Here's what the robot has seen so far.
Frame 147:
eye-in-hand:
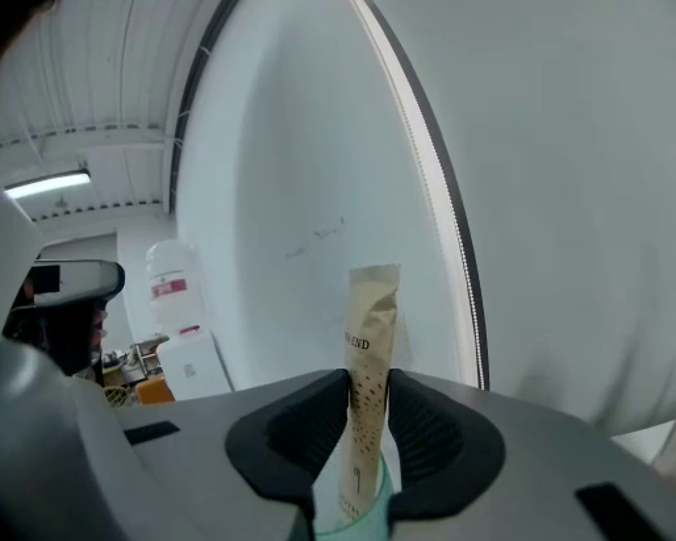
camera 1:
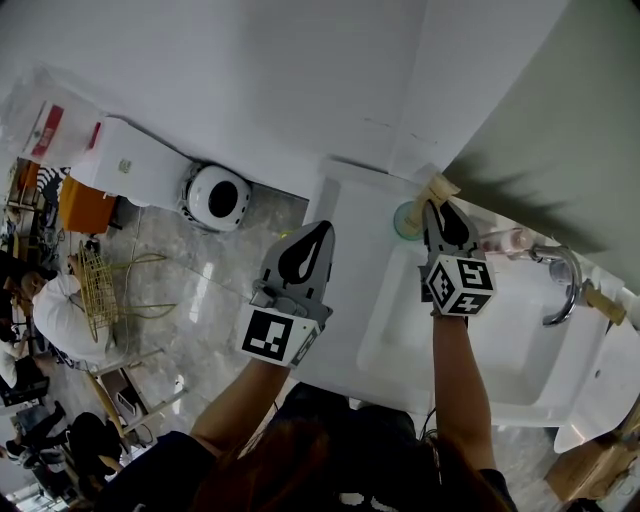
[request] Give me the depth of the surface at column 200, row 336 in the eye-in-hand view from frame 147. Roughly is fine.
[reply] It's 37 in away.
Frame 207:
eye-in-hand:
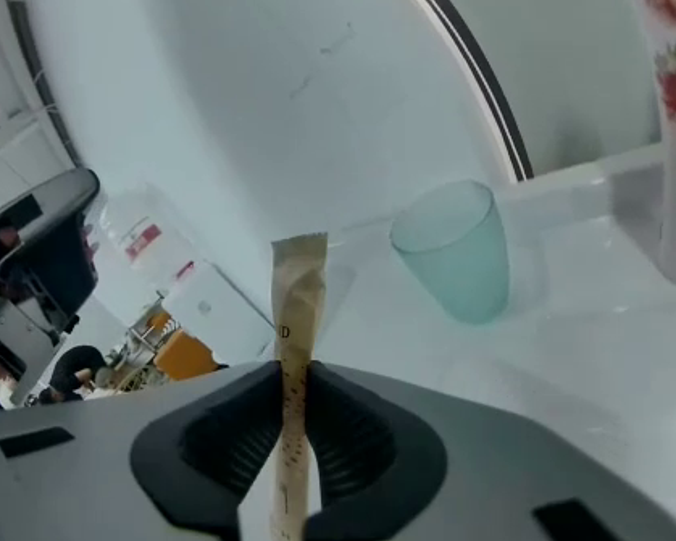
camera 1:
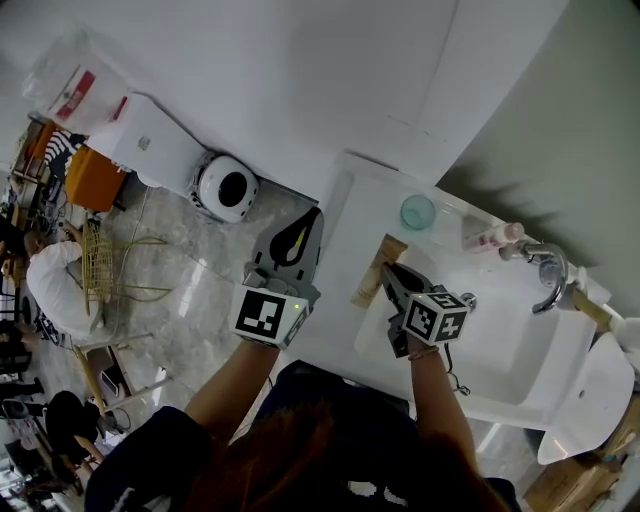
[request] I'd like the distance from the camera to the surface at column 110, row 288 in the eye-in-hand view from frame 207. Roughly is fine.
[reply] Close to 113 in.
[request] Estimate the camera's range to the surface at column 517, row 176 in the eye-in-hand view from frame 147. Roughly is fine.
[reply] 7 in.
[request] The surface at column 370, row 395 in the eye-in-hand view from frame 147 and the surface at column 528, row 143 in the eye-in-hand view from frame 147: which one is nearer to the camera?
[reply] That's the surface at column 370, row 395 in the eye-in-hand view from frame 147.
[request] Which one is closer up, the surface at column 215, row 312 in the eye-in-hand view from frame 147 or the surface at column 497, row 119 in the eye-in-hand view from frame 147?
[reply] The nearer one is the surface at column 497, row 119 in the eye-in-hand view from frame 147.
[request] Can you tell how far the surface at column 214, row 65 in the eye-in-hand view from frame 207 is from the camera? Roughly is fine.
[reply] 10 in or so.
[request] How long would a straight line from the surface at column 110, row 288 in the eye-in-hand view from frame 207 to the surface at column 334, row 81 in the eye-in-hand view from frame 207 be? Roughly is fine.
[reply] The distance is about 177 in.
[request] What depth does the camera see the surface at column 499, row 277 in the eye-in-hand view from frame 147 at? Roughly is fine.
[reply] The camera is 8 in from the surface at column 499, row 277 in the eye-in-hand view from frame 147.
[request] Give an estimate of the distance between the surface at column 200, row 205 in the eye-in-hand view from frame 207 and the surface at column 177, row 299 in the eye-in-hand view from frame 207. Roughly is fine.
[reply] Approximately 22 in.
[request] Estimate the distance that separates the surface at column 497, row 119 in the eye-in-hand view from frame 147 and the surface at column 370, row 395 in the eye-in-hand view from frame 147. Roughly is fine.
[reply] I'd say 13 in.
